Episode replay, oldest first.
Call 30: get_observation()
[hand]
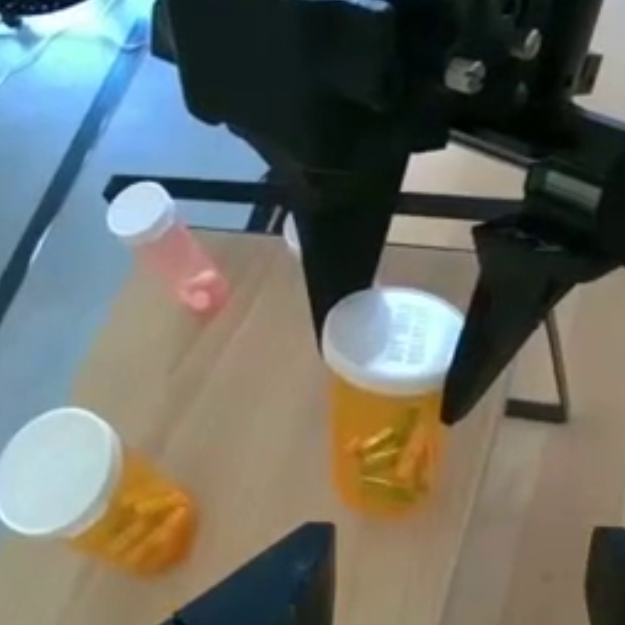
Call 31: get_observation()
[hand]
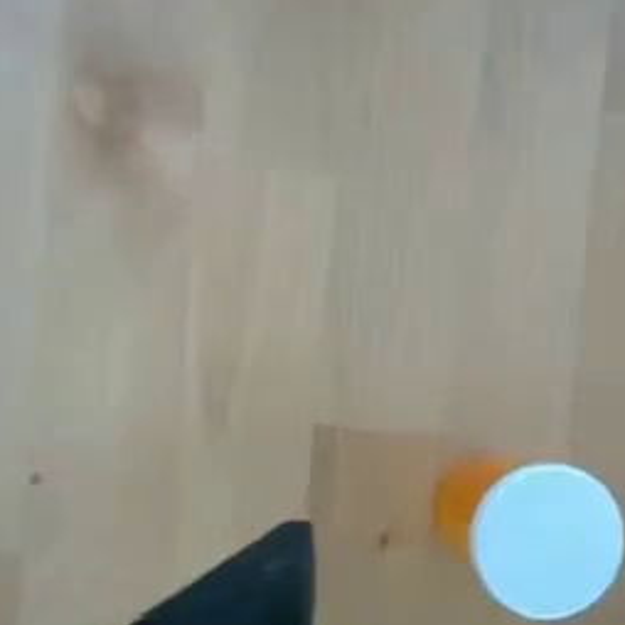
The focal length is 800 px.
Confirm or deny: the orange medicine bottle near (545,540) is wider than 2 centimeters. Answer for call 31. yes
